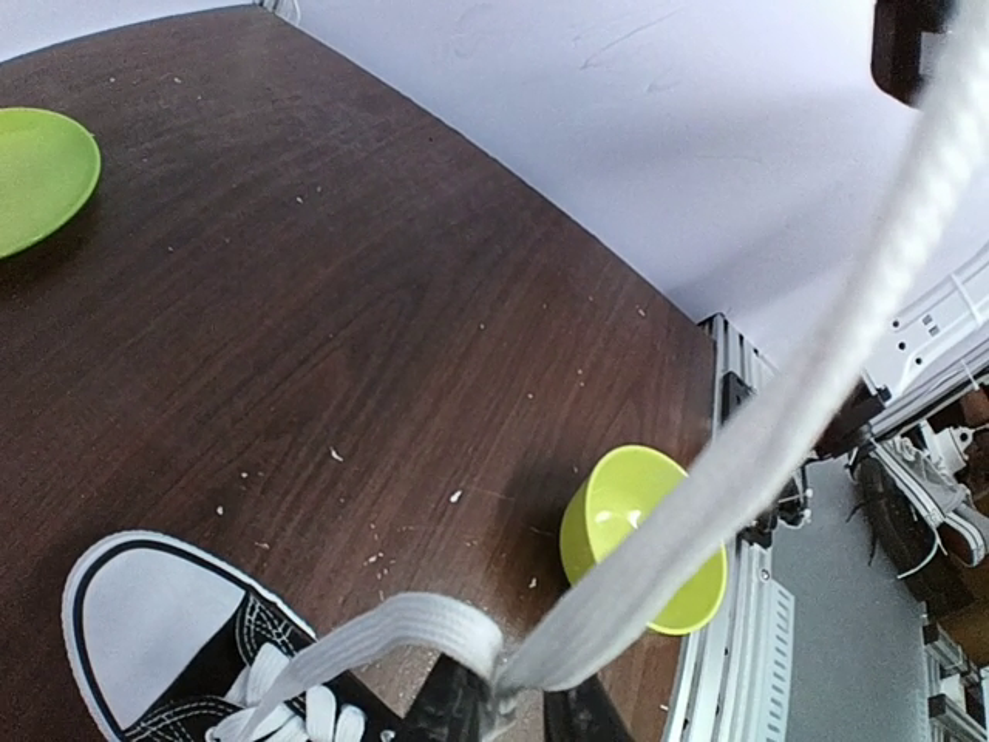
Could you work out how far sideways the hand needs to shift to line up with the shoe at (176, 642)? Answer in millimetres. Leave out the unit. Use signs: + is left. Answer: 111
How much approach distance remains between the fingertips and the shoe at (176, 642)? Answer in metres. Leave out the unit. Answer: 0.024
